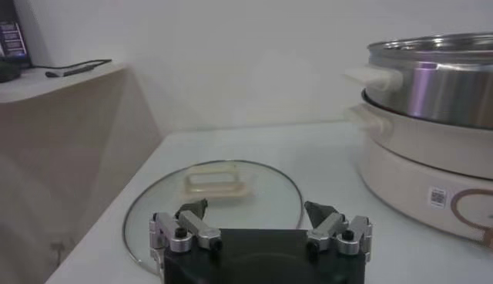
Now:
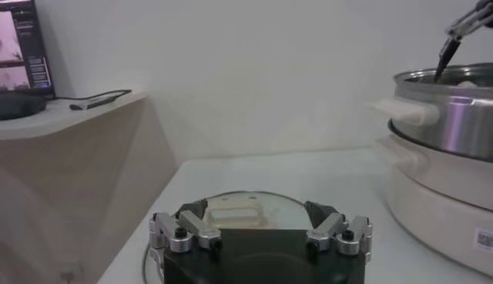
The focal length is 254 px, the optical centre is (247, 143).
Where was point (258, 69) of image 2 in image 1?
[241, 40]
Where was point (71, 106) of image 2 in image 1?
[46, 74]
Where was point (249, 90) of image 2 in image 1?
[232, 62]
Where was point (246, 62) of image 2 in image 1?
[228, 32]
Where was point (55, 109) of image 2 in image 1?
[30, 76]
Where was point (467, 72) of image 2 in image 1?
[438, 43]
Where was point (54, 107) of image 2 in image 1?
[29, 75]
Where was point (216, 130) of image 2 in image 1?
[200, 103]
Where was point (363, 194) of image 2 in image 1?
[338, 163]
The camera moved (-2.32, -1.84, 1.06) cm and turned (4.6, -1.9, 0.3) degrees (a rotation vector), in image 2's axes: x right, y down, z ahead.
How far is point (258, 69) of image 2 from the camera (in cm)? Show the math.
Match in image 1: (241, 40)
Lens distortion: small
With the camera's turn undone = (241, 40) rotated by (-4.6, 1.9, -0.3) degrees = (249, 63)
Disparity in x = 249 - 258 = -9 px, too small to triangulate
Depth ≈ 64.1 cm
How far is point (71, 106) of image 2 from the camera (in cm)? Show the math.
Match in image 1: (46, 74)
Lens distortion: small
With the camera's turn undone = (46, 74) rotated by (-4.6, 1.9, -0.3) degrees = (62, 98)
Disparity in x = 62 - 71 = -9 px, too small to triangulate
Depth ≈ 46.0 cm
